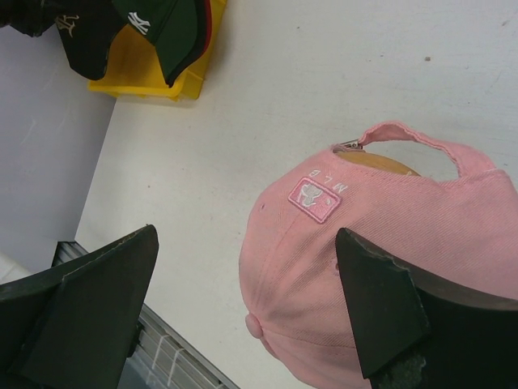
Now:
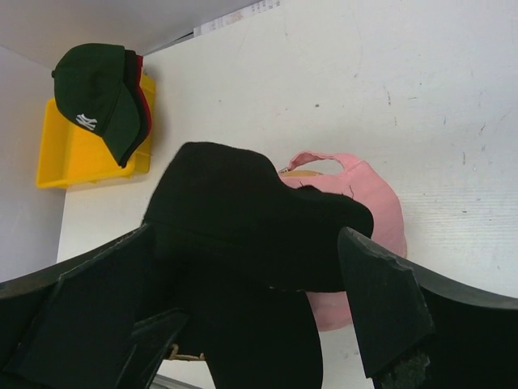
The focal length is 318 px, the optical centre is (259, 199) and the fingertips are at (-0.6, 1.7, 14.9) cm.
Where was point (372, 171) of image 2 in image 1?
[512, 195]
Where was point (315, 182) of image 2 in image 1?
[401, 189]
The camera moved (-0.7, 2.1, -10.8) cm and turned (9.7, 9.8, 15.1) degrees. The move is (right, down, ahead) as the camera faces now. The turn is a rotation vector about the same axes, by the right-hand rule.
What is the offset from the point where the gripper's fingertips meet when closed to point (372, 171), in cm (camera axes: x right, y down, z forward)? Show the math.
Same point in image 1: (512, 195)
Lens distortion: small
With the camera's turn undone = (512, 195) rotated by (-9.7, -9.8, -15.1) degrees = (431, 194)
Parallax in x = 431 - 372 = 59 px
Pixels from centre = 431 - 259 = 172 px
Depth = (focal length · move right - pixels from centre · move ahead) / parallax = (318 · (-0.7) - 172 · (-10.8)) / 59 = (-222.6 - (-1857.6)) / 59 = 1635 / 59 = 27.7 cm
Right of the camera = (x - centre x) · depth / focal length = (372 - 259) · 27.7 / 318 = 9.8 cm
Down from the camera = (y - centre y) · depth / focal length = (171 - 199) · 27.7 / 318 = -2.4 cm
From the fingertips = (right, down, depth) - fingertips = (9.8, -2.4, 27.7) - (-0.6, 1.7, 14.9) = (10.4, -4.1, 12.8) cm
Would closing now pinch that exact spot? no
